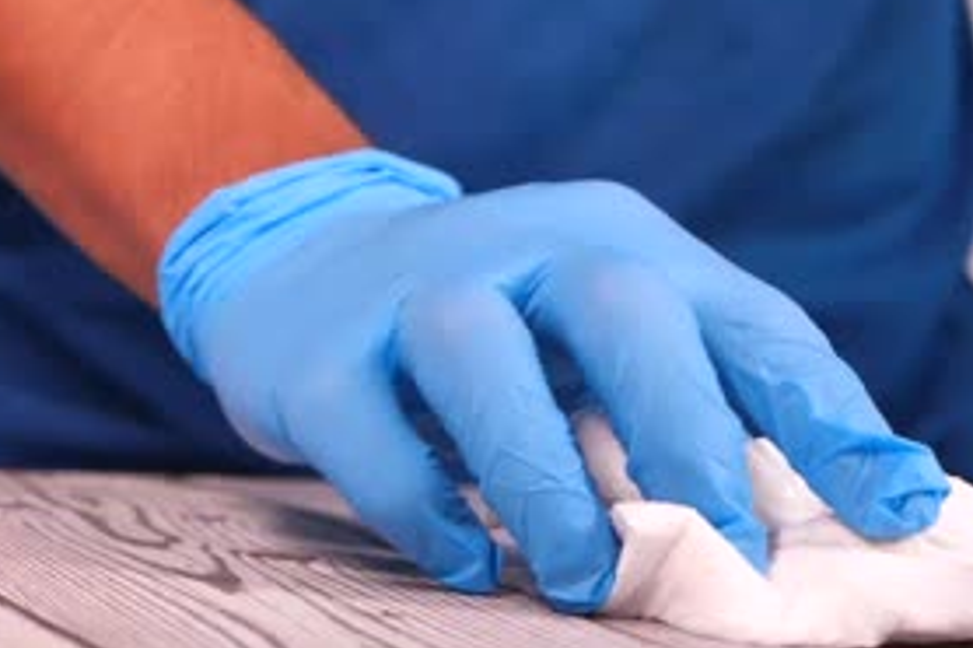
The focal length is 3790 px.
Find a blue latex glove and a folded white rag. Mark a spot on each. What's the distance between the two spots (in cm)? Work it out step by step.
Blue latex glove: pixel (481, 341), depth ~ 89.4 cm
Folded white rag: pixel (890, 576), depth ~ 87.6 cm
Gap in the image plane ~ 11.0 cm
Depth gap = 89.4 - 87.6 = 1.8 cm
Straight-line distance = sqrt(gap in the image plane**2 + depth gap**2) = sqrt(11.0**2 + 1.8**2) = 11.1 cm
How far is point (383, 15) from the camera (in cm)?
119.4
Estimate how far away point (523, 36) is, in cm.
120.4
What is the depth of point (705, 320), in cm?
91.7
